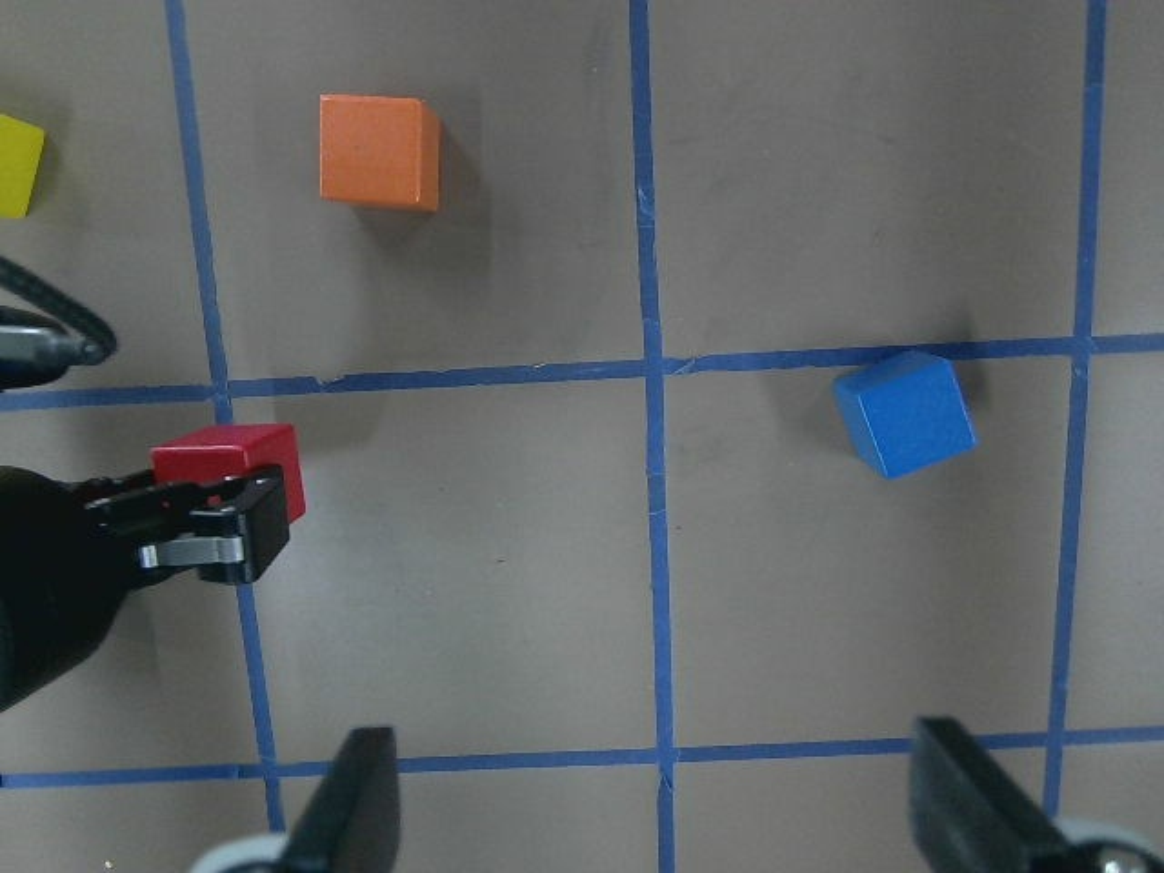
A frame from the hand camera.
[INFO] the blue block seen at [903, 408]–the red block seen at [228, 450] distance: 12.5in.
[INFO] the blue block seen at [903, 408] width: 2.3in.
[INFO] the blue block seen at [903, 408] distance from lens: 16.6in.
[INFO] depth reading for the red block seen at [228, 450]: 14.3in.
